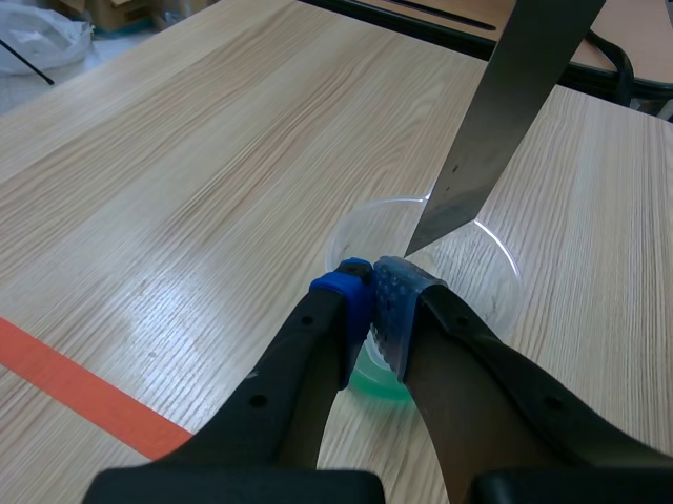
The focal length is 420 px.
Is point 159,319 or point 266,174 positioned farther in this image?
point 266,174

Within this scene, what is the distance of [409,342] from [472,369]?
0.085 ft

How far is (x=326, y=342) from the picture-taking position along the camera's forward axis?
0.273 ft

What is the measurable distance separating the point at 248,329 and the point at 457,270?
0.154 meters

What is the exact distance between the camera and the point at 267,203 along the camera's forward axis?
1.080 ft

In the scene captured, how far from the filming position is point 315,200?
337mm

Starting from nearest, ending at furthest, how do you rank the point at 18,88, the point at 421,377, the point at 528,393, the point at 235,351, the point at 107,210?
the point at 528,393
the point at 421,377
the point at 235,351
the point at 107,210
the point at 18,88

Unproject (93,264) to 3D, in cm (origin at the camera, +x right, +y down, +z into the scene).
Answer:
(-16.7, 0.2, 27.7)

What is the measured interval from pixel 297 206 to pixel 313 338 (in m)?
0.260

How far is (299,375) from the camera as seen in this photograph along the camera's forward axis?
69 millimetres

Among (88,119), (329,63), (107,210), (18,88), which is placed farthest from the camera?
(18,88)

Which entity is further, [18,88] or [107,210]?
[18,88]

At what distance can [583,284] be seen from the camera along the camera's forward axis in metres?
0.312

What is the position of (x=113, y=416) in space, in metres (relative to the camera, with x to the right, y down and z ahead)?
(-0.122, 0.084, 0.220)

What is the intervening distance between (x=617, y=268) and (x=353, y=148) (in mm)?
243

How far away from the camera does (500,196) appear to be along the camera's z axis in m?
0.363

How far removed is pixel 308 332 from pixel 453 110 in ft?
1.382

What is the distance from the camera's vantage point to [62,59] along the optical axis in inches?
66.57

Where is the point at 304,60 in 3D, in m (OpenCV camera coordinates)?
(-0.041, -0.232, 0.475)

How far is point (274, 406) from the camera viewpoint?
62 mm

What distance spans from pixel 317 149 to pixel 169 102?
15.5cm

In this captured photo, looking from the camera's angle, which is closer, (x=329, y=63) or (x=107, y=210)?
(x=107, y=210)

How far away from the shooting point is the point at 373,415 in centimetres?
23.5
